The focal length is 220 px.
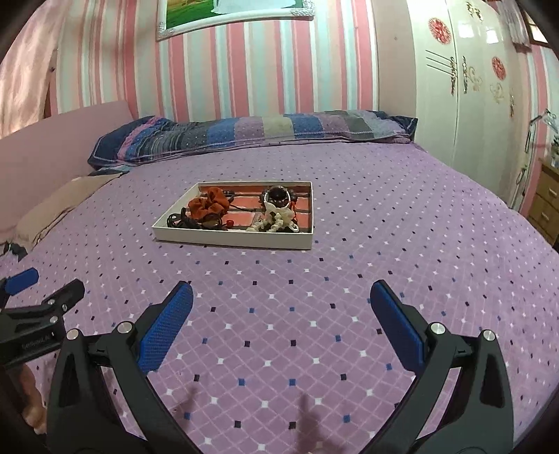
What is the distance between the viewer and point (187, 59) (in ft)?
4.369

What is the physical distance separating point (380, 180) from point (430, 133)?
0.971 m

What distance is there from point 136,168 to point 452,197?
1511mm

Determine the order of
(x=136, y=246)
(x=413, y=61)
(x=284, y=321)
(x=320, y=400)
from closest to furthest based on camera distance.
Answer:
(x=320, y=400) → (x=284, y=321) → (x=136, y=246) → (x=413, y=61)

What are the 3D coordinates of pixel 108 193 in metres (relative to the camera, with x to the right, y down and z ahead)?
(-0.763, -0.130, 0.736)

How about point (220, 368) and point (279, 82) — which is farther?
point (279, 82)

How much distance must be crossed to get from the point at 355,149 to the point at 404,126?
0.550 meters

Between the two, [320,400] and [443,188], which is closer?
[320,400]

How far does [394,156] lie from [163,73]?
6.338 feet

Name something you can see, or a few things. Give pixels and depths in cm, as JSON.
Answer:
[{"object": "orange scrunchie", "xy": [208, 207], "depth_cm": 50.2}, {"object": "white tray", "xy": [231, 239], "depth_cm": 38.8}]

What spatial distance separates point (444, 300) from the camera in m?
0.233

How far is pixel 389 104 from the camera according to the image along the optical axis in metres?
1.372

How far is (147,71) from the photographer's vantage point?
4.377ft

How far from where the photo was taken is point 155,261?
1.189 ft

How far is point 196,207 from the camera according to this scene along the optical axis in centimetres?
47.5

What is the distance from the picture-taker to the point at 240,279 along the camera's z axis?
1.049 ft

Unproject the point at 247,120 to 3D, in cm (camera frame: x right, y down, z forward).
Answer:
(-19.5, -62.8, 122.2)

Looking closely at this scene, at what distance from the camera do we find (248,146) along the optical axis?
1118 millimetres
